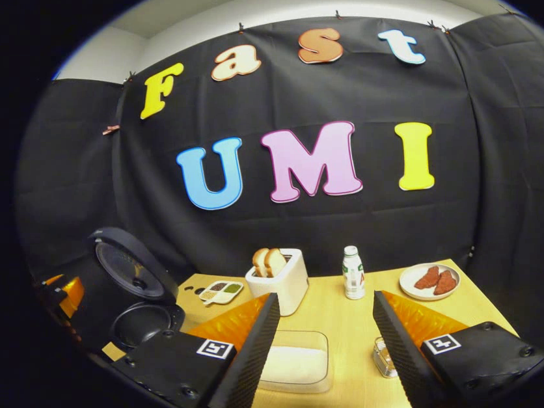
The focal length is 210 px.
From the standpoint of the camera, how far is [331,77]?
702 mm

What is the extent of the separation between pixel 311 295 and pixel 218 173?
64.9 cm

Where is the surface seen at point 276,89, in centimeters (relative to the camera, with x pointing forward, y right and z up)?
(75.7, -1.2, 54.0)

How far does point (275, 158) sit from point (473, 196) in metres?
0.931

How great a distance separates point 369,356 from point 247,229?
699 mm

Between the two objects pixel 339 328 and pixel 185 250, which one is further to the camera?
pixel 185 250

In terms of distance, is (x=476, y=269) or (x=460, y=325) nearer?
(x=460, y=325)

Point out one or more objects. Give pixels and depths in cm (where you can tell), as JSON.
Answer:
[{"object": "divided dish", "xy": [220, 291], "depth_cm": 74.0}, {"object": "wooden table", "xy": [347, 326], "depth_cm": 45.2}, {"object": "small metal-wire holder", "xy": [385, 356]}, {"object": "small bottle", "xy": [352, 273], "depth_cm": 54.7}, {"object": "white toaster", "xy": [281, 278], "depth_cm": 54.6}]

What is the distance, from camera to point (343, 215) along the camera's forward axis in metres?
0.791

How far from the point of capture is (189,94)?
822mm

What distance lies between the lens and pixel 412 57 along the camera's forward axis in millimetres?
581

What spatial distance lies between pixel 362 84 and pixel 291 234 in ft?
2.560

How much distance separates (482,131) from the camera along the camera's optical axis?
1.685 feet

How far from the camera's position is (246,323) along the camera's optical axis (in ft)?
0.338

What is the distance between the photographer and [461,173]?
0.623 m

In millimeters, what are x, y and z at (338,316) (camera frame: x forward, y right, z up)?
(508, 174, -379)

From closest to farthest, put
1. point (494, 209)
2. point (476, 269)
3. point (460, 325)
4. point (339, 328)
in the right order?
point (460, 325) < point (339, 328) < point (494, 209) < point (476, 269)

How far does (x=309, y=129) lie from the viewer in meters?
0.763
